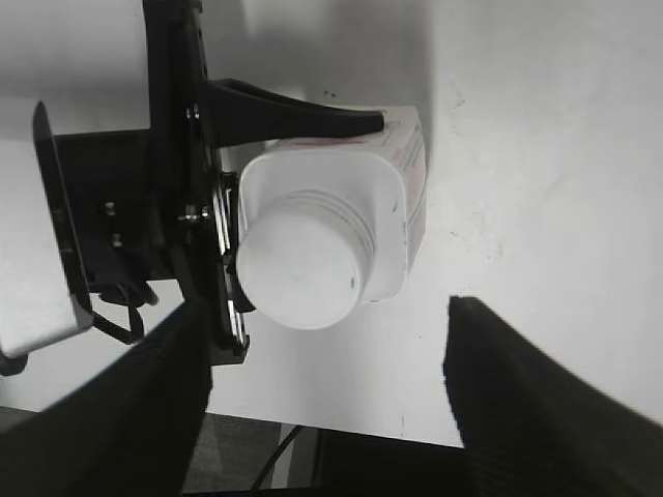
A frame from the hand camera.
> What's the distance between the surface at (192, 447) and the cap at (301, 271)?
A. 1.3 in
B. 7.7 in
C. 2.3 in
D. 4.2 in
C
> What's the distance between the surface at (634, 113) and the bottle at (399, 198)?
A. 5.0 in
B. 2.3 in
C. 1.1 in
A
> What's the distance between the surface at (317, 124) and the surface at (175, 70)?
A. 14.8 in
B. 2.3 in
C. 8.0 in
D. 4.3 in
B
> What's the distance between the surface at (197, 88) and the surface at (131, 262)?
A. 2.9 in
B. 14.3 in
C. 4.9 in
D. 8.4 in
A
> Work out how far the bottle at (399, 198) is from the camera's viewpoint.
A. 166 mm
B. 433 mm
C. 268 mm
A
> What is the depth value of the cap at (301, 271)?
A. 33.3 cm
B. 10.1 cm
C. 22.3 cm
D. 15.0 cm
D
